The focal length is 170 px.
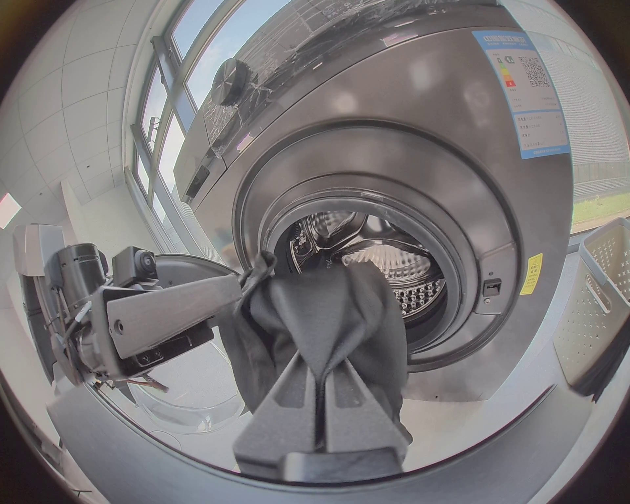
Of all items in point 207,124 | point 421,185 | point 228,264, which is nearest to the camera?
point 421,185

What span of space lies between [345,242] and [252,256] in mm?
332

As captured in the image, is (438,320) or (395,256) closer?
(438,320)

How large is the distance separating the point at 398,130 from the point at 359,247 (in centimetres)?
45.8

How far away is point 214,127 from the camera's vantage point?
0.181 m

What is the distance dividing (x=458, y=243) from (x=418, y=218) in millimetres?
53

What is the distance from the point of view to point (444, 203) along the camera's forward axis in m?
0.132

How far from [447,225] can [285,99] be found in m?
0.203

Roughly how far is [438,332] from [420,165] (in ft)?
0.773

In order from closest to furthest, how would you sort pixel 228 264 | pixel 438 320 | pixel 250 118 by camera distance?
pixel 250 118 < pixel 438 320 < pixel 228 264

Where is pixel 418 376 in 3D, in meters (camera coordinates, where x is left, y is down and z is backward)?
(-0.227, 0.273, -0.285)

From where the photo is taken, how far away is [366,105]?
0.111 m

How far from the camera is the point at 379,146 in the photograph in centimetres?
13.1

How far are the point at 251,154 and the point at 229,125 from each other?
0.049 meters

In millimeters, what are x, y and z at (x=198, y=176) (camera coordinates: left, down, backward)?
(205, -133, -249)

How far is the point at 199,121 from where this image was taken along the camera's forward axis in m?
0.195

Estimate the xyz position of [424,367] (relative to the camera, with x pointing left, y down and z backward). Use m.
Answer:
(-0.219, 0.234, -0.263)

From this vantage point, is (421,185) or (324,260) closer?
(421,185)

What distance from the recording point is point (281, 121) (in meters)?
0.148

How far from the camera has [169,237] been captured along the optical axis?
8.516 feet

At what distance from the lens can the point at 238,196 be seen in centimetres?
24.1

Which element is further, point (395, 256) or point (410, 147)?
point (395, 256)

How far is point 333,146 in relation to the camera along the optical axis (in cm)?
14.9
